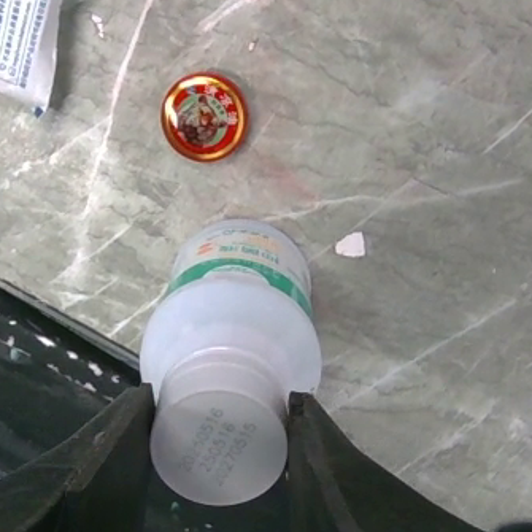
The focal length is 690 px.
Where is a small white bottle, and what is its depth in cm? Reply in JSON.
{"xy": [229, 354], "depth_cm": 14.9}
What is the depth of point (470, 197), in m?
0.217
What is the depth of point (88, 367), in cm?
24.6
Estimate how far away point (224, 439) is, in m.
0.140
